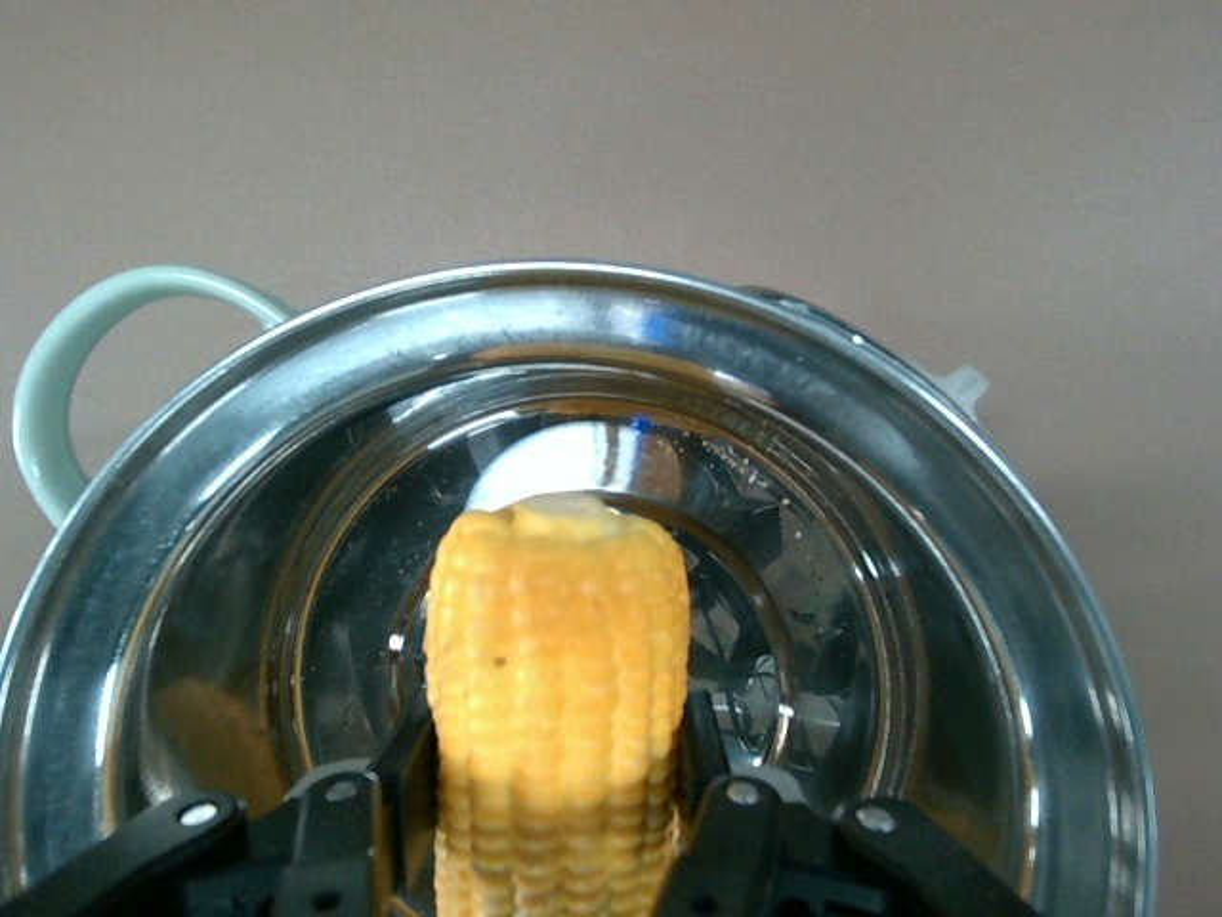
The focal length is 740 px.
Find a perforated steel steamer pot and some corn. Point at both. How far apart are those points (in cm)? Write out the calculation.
Perforated steel steamer pot: at (902, 639), depth ≈ 19.3 cm
Corn: at (558, 629), depth ≈ 13.1 cm
Gap in the image plane ≈ 8.7 cm
Depth gap = 19.3 - 13.1 = 6.2 cm
Straight-line distance = √(gap in the image plane² + depth gap²) = √(8.7² + 6.2²) = 10.7 cm
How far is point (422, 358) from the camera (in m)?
0.154
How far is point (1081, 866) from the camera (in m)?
0.148
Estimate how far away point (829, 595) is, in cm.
21.1
